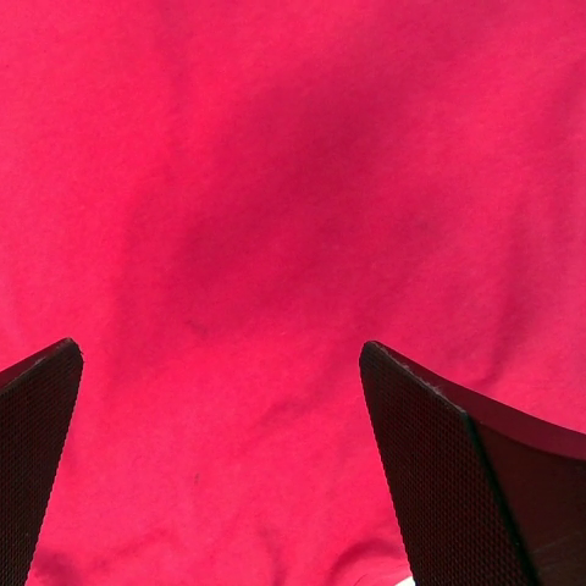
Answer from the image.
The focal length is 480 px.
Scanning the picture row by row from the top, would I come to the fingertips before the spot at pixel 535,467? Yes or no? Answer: yes
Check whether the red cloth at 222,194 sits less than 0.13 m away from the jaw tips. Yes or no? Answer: yes
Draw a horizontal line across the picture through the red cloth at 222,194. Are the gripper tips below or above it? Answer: below
